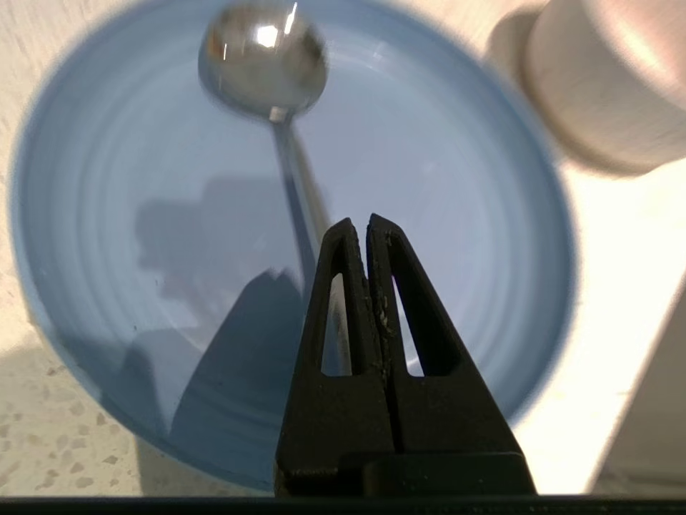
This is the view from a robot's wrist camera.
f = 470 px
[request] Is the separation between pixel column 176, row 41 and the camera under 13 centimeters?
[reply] Nope.
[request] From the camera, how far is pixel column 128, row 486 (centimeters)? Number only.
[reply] 13.5
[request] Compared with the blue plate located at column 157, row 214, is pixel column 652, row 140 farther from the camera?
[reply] Yep.
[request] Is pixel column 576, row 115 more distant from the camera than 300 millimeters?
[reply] Nope.
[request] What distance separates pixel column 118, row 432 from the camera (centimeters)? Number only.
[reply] 13.9
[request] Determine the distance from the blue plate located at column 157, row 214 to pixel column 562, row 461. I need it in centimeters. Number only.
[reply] 17.7
